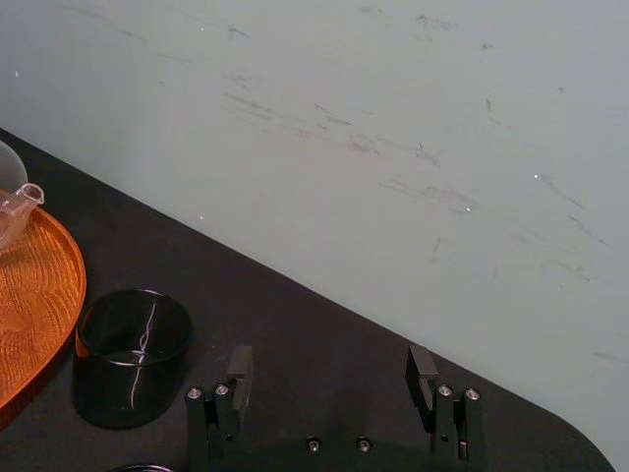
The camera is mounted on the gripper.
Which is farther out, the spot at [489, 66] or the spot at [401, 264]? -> The spot at [401, 264].
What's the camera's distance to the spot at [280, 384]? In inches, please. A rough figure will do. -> 12 inches.
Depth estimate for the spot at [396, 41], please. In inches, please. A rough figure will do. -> 13 inches.
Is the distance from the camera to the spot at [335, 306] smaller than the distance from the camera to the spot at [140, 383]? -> No.
